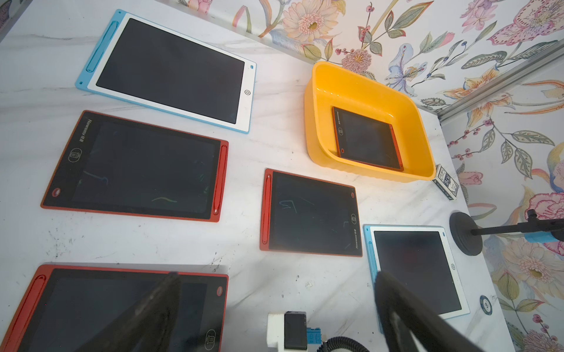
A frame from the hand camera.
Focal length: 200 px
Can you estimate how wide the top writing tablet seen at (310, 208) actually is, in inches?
5.5 in or so.

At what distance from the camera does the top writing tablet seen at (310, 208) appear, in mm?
Roughly 398 mm from the viewpoint.

